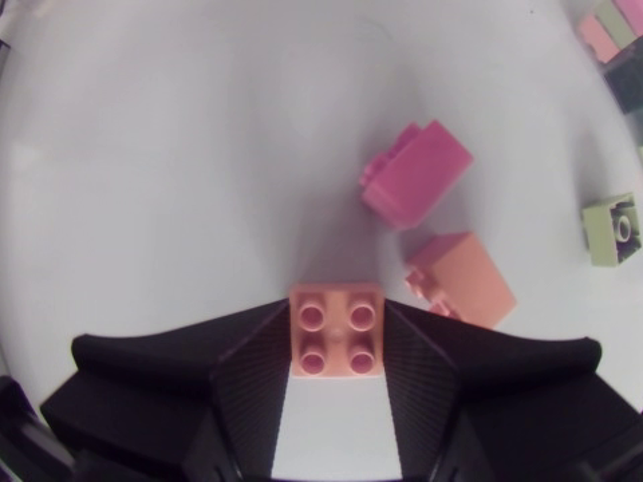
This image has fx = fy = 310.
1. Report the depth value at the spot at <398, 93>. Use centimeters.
around 11.9 centimeters
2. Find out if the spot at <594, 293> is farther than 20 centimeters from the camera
no
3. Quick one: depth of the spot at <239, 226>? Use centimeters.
around 11.8 centimeters
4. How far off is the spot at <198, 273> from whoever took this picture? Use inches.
around 4.7 inches
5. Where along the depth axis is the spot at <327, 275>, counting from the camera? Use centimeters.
around 11.8 centimeters
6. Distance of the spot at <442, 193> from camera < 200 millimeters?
yes
